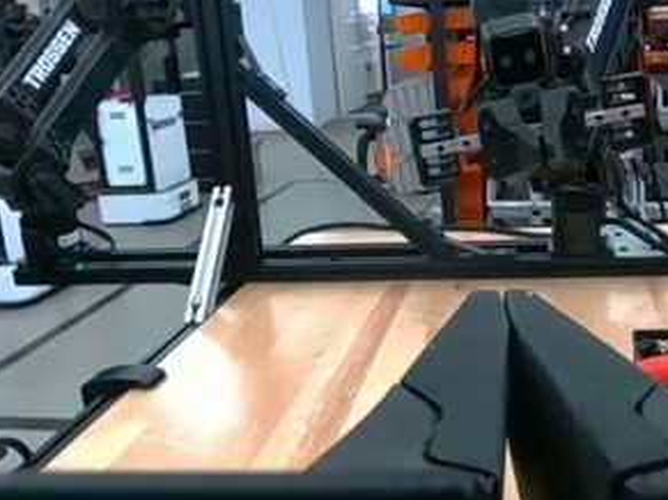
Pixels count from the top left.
> What's the distance from my viewpoint to point (111, 129), in metres?
About 4.1 meters
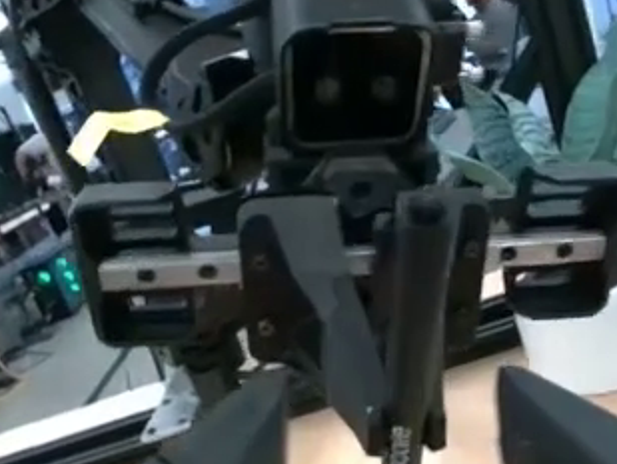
> What's the distance from my viewpoint to point (472, 365), in metres?
About 0.5 meters
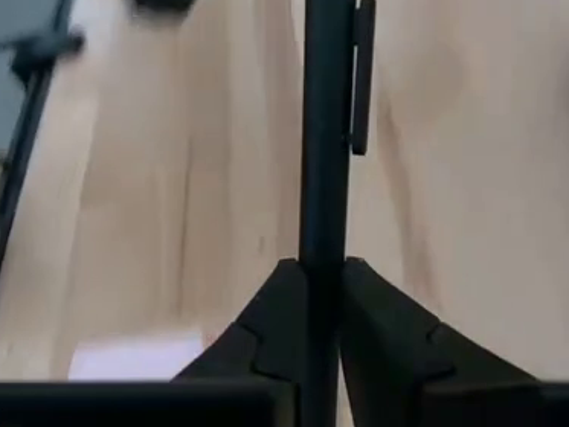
> What's the distance from my viewpoint to point (110, 60), in metres?
About 0.4 meters
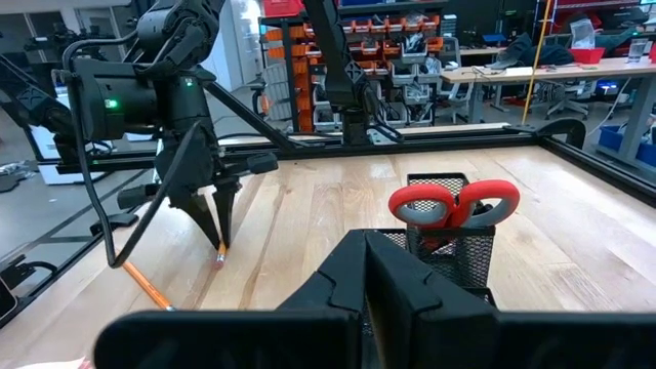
> What's the distance from my viewpoint to point (528, 54), in metres?
About 2.3 meters
